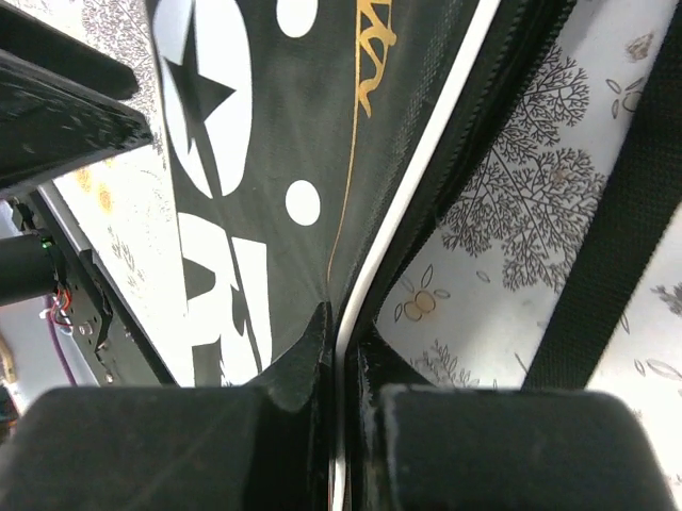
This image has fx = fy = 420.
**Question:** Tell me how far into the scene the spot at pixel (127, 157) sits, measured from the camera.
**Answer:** 11.7 in

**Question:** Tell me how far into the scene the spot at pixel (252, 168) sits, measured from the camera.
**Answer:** 6.7 in

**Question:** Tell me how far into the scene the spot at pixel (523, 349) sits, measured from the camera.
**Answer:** 6.1 in

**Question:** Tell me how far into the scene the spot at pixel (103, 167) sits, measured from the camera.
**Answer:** 12.8 in

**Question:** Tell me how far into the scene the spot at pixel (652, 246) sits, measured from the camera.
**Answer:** 4.8 in

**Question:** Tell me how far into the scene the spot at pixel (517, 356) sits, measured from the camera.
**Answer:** 6.2 in

